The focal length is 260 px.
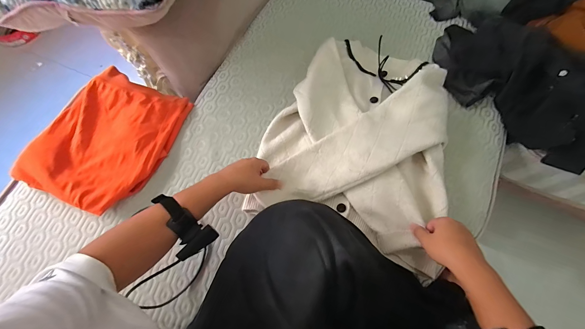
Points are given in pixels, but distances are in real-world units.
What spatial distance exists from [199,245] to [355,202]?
307 millimetres

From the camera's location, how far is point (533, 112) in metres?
0.566

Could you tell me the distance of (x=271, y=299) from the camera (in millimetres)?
359

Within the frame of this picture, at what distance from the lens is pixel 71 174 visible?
53.4 centimetres

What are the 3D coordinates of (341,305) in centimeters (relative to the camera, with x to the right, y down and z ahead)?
(7.3, 21.1, 38.2)

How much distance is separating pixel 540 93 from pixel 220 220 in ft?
2.401

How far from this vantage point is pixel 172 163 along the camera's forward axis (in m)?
0.593

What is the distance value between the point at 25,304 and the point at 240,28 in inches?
29.03

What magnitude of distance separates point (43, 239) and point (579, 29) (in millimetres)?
1255

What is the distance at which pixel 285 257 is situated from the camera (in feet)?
1.174

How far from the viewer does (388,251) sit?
0.494 meters

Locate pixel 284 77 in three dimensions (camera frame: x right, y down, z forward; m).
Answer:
(-0.021, -0.232, 0.680)

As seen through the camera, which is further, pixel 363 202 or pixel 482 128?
pixel 482 128

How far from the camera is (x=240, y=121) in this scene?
2.086 feet

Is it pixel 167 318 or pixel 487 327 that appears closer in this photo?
pixel 487 327

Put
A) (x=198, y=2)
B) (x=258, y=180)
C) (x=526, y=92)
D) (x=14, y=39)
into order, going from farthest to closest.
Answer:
(x=14, y=39) → (x=198, y=2) → (x=526, y=92) → (x=258, y=180)

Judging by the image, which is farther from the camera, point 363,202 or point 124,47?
point 124,47

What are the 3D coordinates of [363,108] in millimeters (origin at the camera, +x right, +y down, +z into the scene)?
(165, -131, 598)

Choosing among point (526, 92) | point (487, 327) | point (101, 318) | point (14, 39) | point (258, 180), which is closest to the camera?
point (101, 318)

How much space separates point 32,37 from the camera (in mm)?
1434

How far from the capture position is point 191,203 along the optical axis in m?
0.412

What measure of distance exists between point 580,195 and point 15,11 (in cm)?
133.9

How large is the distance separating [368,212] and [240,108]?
397mm
